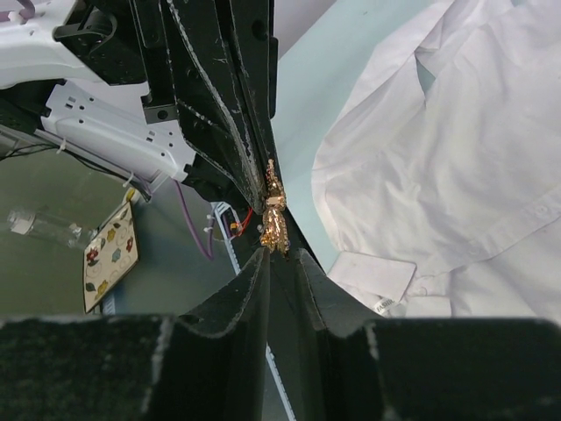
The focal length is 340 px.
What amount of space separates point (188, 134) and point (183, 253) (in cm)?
53.6

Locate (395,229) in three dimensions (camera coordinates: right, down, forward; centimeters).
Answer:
(14.2, 2.1, 43.8)

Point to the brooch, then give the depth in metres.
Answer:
(273,215), 0.147 metres

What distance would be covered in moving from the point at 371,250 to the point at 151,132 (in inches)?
13.70

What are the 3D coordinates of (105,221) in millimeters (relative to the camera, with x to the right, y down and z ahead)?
(-507, 25, 965)

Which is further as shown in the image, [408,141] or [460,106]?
[408,141]

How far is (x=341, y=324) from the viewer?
0.222 ft

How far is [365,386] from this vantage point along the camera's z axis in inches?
1.43

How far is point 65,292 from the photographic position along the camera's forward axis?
3.017ft

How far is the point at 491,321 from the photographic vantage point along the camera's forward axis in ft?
0.112

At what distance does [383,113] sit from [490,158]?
0.167 meters

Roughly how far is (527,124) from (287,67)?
1.550 ft

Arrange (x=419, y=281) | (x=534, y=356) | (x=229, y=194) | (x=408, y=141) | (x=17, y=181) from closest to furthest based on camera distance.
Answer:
(x=534, y=356), (x=419, y=281), (x=408, y=141), (x=229, y=194), (x=17, y=181)

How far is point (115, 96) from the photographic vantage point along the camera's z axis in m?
0.713

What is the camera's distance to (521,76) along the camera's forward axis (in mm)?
412

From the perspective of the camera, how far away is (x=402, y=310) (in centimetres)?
39.6

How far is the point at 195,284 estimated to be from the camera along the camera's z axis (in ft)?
2.090

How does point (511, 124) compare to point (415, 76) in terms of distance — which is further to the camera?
point (415, 76)
